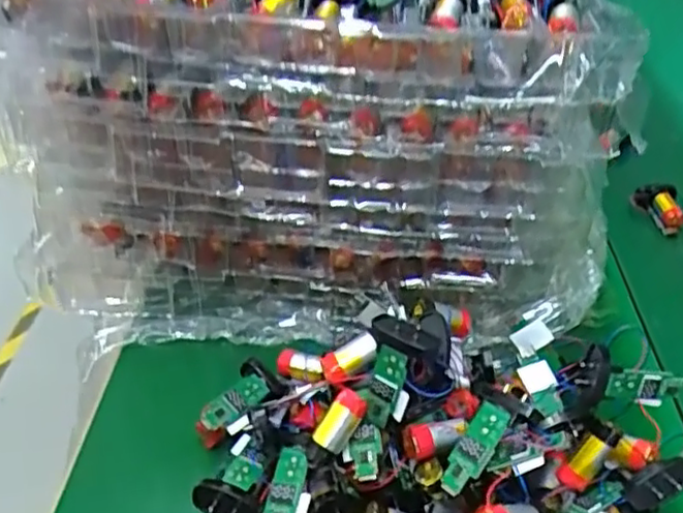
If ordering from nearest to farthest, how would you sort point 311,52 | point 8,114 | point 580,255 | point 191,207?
1. point 311,52
2. point 8,114
3. point 191,207
4. point 580,255

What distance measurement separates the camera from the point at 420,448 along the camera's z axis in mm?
318

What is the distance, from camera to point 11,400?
4.355 ft

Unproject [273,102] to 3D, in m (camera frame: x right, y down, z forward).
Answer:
(-0.033, -0.075, 0.335)

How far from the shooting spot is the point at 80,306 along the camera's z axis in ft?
1.37

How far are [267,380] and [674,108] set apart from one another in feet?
1.89

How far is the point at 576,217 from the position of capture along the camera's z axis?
0.36 metres

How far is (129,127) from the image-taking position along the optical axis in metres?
0.33

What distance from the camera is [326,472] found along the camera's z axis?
0.34 meters

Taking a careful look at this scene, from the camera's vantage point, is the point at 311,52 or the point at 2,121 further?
the point at 2,121

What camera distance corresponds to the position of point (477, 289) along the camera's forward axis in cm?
40.6

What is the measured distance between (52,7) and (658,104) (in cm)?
62.5

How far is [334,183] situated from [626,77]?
0.468 feet

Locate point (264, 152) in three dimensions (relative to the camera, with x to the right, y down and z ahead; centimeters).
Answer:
(-3.9, -5.2, 34.3)

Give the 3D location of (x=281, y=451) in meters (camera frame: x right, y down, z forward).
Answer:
(-0.029, 0.094, 0.334)

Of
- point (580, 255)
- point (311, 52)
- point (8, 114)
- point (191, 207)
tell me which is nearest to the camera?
point (311, 52)

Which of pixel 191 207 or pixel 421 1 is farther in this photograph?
pixel 191 207

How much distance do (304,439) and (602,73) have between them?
8.40 inches

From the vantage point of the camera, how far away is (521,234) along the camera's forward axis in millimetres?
361

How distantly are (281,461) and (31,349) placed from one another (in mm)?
1108

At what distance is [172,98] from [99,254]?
0.404ft

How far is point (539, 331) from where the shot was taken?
39.0 cm

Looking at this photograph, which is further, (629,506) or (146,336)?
(146,336)
